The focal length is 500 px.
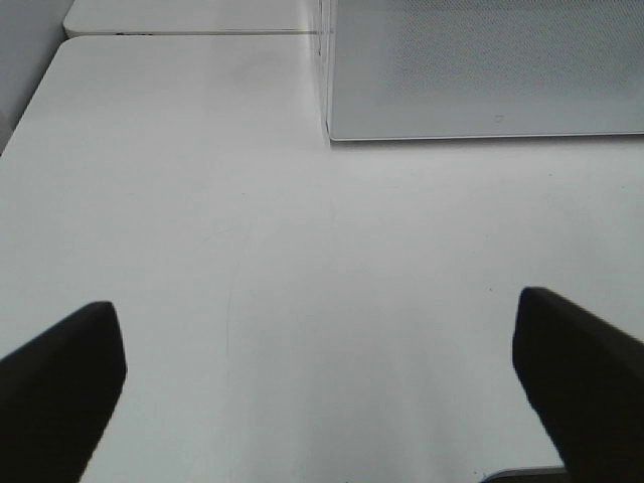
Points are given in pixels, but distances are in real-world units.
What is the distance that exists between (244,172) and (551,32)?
11.93 inches

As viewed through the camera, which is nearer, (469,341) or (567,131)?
(469,341)

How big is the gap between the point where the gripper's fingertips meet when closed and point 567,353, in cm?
5.4

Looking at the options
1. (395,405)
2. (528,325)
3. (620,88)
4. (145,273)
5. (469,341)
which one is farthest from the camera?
(620,88)

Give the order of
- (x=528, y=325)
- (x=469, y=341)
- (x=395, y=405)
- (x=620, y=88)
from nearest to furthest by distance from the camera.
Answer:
(x=528, y=325)
(x=395, y=405)
(x=469, y=341)
(x=620, y=88)

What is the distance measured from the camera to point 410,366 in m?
0.355

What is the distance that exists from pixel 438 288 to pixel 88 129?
1.293 ft

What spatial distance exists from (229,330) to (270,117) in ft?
0.864

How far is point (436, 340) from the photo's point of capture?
1.210 feet

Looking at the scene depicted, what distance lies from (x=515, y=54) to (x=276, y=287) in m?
0.294

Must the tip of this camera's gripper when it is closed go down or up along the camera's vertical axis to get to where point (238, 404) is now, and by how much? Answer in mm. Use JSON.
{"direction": "down", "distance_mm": 92}

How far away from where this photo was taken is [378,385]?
345 millimetres

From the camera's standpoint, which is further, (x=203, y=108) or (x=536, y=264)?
(x=203, y=108)

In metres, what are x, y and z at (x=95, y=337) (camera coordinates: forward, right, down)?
(0.107, -0.048, 0.025)

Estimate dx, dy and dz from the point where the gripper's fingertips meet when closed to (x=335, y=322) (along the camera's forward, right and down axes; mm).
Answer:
(256, 12, 47)

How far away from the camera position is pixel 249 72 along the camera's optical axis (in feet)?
1.982

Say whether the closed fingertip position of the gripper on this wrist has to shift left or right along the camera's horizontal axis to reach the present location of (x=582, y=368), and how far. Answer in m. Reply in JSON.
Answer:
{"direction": "right", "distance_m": 0.050}

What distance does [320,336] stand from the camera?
1.211ft

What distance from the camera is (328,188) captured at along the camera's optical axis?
0.473 metres

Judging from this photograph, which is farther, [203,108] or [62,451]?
[203,108]

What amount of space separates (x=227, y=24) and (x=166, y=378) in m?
0.503

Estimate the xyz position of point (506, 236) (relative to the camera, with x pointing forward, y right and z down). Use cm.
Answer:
(43.5, 16.3, 1.5)

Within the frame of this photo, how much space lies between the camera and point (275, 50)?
0.638 m

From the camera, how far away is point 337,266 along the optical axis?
412mm

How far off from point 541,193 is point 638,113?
14.5 cm

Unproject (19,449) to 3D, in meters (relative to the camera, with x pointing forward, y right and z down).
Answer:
(0.082, -0.049, 0.038)

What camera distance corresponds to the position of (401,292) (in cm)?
39.6
